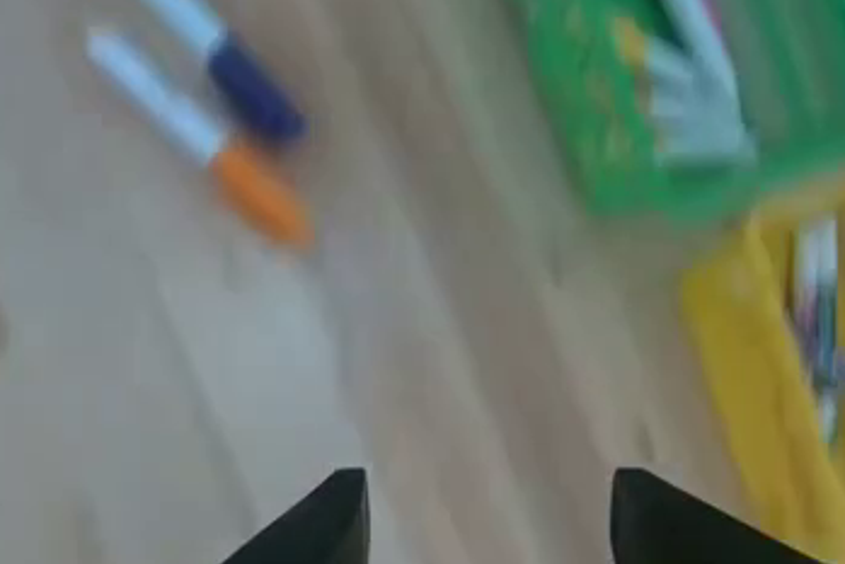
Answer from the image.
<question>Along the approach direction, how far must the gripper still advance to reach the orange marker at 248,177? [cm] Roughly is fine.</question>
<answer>Around 15 cm</answer>
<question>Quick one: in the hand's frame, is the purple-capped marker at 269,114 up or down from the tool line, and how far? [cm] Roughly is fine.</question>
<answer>4 cm up</answer>
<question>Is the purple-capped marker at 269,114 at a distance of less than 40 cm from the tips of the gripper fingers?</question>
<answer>Yes</answer>
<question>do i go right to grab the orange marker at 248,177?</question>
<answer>No</answer>
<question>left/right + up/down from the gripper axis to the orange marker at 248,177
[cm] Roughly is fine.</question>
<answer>6 cm left and 2 cm up</answer>
